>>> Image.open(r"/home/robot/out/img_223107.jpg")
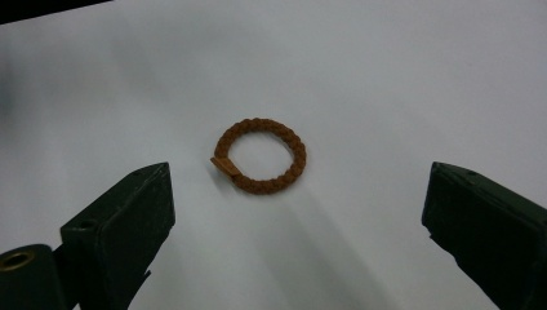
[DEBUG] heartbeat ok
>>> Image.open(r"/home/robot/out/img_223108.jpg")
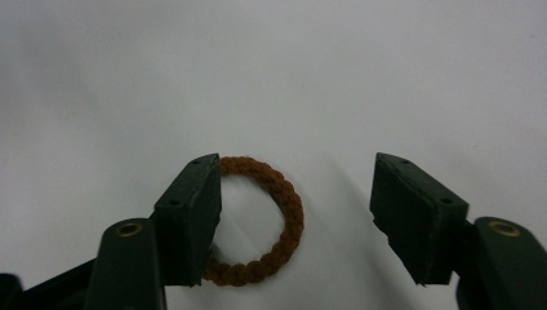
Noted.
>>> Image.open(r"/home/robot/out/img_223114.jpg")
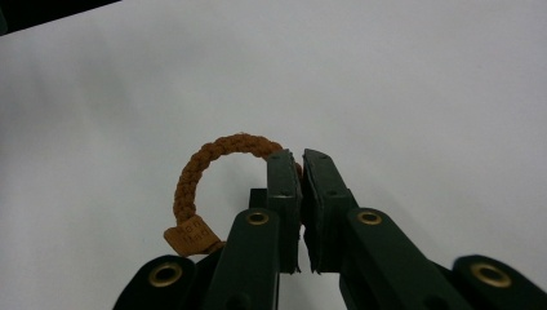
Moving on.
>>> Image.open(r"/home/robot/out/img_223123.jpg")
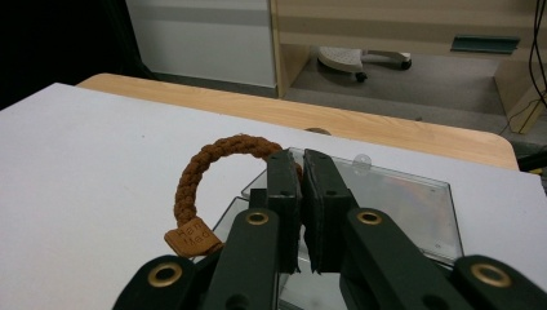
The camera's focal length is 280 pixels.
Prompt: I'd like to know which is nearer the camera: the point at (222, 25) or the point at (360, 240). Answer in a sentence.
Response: When the point at (222, 25) and the point at (360, 240) are compared by distance to the camera, the closer is the point at (360, 240).

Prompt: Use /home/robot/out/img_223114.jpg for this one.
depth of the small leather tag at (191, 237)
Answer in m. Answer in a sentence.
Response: The camera sees the small leather tag at (191, 237) at a depth of 0.081 m.

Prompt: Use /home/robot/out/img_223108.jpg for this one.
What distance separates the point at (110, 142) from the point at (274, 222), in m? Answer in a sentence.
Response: Taking depth into account, the point at (110, 142) and the point at (274, 222) are 0.086 m apart.

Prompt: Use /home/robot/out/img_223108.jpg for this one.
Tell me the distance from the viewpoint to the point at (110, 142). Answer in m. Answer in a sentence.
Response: Relative to the camera, the point at (110, 142) sits at a depth of 0.132 m.

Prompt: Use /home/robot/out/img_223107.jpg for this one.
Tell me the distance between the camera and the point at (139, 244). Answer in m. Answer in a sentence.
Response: Along the camera's viewing axis, the point at (139, 244) is 0.071 m out.

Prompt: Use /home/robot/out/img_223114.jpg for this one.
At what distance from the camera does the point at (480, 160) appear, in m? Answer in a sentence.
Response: In camera coordinates, the point at (480, 160) has a depth of 0.156 m.

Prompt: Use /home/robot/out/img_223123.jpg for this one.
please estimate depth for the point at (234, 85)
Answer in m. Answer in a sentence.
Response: The distance from the camera to the point at (234, 85) is 1.665 m.

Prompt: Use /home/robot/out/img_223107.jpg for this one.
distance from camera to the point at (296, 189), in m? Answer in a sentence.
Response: The picture puts the point at (296, 189) at a depth of 0.160 m.

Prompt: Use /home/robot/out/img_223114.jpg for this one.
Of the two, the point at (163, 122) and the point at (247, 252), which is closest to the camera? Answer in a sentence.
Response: Measured from the camera, the closer of the point at (163, 122) and the point at (247, 252) is the point at (247, 252).

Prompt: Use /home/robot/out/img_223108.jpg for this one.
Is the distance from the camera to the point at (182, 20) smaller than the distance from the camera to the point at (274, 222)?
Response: no

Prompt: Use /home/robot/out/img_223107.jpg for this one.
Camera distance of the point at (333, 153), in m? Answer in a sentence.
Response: The range from the camera to the point at (333, 153) is 0.175 m.

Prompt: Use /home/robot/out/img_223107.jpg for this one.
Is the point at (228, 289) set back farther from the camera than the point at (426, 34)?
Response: no

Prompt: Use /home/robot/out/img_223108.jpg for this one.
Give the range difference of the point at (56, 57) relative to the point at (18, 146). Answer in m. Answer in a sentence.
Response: The additional distance from the camera to the point at (56, 57), beyond the point at (18, 146), is 0.025 m.

